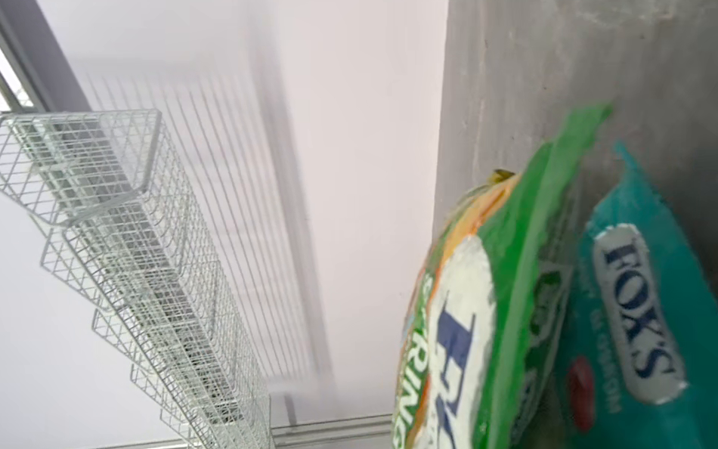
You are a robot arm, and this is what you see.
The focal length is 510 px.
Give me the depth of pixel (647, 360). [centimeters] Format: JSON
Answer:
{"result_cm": 10.3}
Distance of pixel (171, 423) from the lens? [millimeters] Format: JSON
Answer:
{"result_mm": 1048}
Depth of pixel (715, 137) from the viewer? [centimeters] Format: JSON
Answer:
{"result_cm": 10.0}
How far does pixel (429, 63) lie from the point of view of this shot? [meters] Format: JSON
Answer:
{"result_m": 0.489}
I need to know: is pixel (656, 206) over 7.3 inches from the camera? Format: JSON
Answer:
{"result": false}
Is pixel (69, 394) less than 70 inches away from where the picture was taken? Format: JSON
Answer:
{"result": true}
